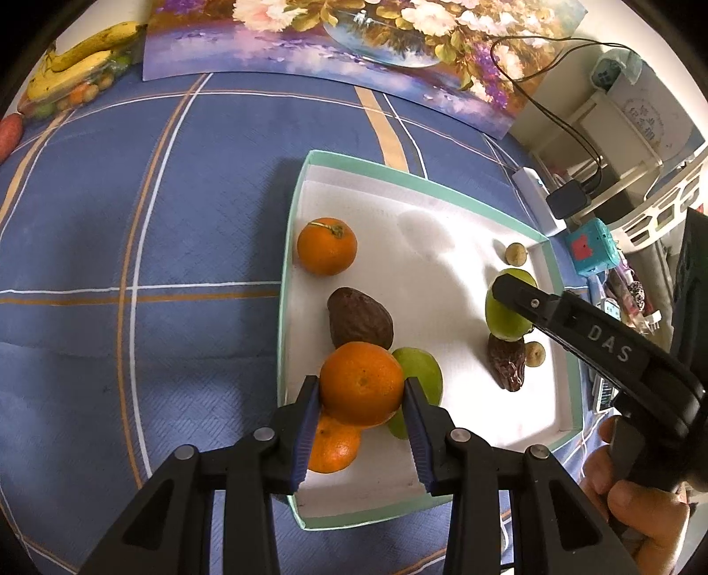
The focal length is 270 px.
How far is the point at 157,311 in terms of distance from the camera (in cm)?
12.7

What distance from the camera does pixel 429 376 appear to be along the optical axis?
14.1 centimetres

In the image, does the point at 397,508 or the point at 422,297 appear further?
the point at 422,297

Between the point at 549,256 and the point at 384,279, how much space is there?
0.761ft

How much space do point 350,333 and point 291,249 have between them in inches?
2.52

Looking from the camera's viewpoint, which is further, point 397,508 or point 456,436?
point 397,508

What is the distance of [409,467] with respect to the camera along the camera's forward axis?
0.502 ft

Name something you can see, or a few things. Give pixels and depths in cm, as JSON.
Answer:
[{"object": "orange", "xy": [362, 383], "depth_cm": 10.4}]

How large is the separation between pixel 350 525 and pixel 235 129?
293 millimetres

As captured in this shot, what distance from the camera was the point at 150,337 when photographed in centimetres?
12.1

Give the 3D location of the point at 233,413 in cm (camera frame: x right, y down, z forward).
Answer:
(-6.7, 5.5, 12.9)

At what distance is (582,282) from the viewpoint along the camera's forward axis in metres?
0.350

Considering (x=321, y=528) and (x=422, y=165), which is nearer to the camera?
(x=321, y=528)

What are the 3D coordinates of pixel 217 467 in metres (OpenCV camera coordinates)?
(-0.041, 0.046, 0.062)

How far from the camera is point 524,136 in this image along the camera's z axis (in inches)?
17.89

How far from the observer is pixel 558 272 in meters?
0.255

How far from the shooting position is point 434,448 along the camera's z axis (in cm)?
7.2

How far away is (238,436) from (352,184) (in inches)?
7.51
